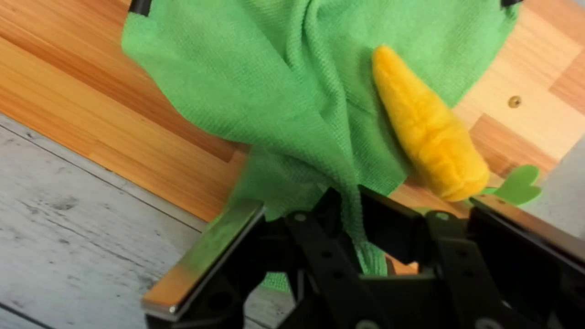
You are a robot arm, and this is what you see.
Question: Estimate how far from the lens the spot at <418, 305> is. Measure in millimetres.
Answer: 85 mm

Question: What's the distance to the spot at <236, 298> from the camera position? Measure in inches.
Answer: 3.5 in

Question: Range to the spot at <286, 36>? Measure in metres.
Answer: 0.185 m

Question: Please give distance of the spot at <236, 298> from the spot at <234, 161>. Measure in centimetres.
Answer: 14.5 cm

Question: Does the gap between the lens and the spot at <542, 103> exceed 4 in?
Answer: yes

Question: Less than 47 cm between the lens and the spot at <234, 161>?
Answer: yes

